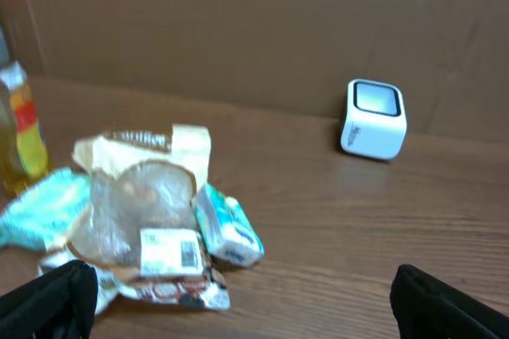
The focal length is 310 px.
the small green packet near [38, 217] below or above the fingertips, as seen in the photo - Above.
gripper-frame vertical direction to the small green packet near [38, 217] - Down.
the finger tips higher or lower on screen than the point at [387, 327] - Higher.
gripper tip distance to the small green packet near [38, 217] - 24.5 cm.
